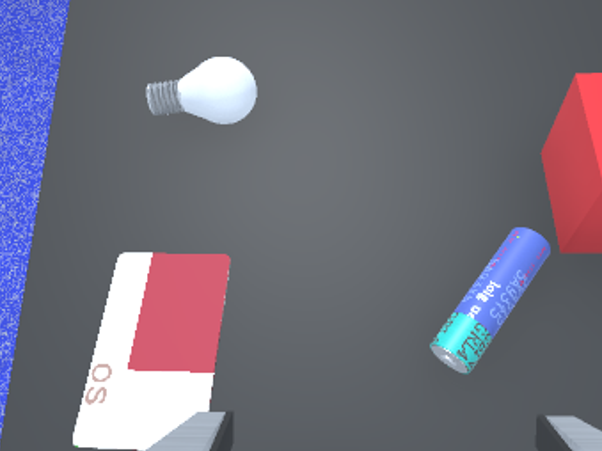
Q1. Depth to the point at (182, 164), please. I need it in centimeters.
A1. About 29.1 centimetres.

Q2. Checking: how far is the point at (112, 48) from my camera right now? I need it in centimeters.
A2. About 33.8 centimetres.

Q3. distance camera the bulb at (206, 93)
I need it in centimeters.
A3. About 27.5 centimetres.

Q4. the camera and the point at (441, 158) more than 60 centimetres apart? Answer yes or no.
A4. No.

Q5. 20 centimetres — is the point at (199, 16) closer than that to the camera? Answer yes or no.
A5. No.

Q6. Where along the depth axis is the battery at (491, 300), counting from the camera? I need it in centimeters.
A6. About 21.8 centimetres.

